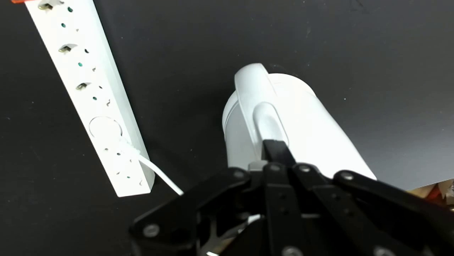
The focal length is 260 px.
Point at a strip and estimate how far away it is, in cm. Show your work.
Location: (95, 106)
Opposite edges: (73, 103), (121, 80)
Size in pixels = sqrt((121 - 73)^2 + (103 - 80)^2) = 53 px
Physical size ≈ 6.0 cm
Depth = focal length * physical size / size in pixels = 260 * 6.0 / 53 = 29.4 cm
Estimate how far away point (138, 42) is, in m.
0.306
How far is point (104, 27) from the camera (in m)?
0.296
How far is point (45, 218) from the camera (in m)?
0.441
